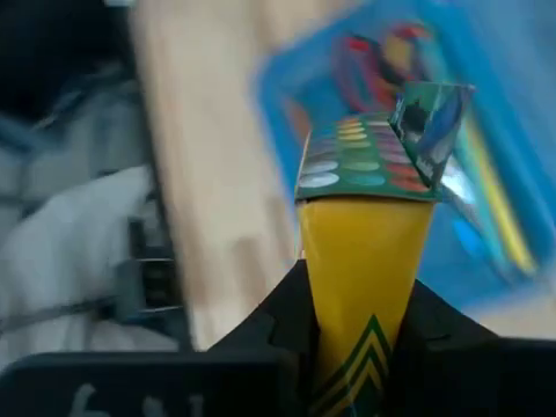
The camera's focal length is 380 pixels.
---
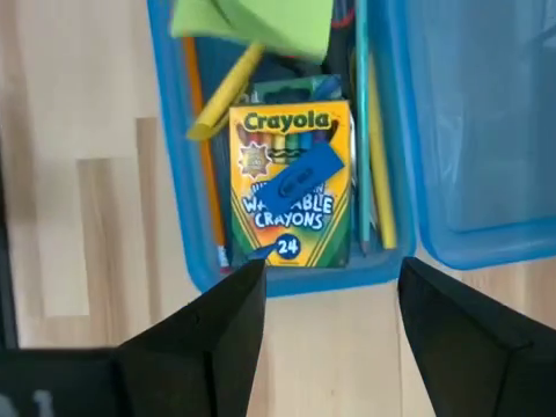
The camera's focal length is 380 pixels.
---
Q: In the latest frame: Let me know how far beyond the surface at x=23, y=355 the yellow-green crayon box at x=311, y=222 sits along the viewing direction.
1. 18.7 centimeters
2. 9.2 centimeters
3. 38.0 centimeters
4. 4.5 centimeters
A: 1
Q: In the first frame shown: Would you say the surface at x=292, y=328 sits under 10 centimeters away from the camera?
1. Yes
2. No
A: 1
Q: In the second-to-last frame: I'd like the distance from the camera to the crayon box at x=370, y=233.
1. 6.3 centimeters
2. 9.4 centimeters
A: 1
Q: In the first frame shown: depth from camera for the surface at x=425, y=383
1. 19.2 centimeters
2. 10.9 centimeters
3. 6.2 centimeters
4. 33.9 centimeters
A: 3
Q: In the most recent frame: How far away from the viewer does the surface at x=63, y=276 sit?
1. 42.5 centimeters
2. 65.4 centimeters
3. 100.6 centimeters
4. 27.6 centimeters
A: 4
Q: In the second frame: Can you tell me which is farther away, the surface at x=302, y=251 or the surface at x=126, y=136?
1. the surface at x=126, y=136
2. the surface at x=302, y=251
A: 1
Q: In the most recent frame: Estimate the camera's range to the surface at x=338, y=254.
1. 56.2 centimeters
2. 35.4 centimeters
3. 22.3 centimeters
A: 3
